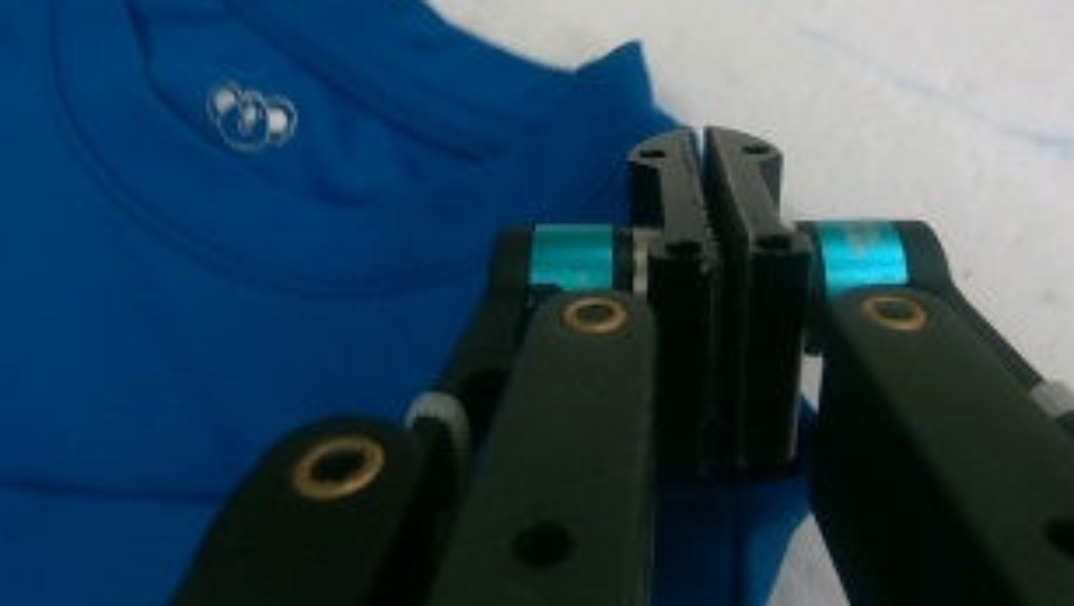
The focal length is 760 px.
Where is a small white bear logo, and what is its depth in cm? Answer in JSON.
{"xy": [253, 117], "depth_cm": 13.4}
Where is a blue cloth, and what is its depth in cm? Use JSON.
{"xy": [211, 155], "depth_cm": 13.1}
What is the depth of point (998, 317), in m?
0.117
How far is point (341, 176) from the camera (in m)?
0.128
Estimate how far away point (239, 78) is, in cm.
13.8
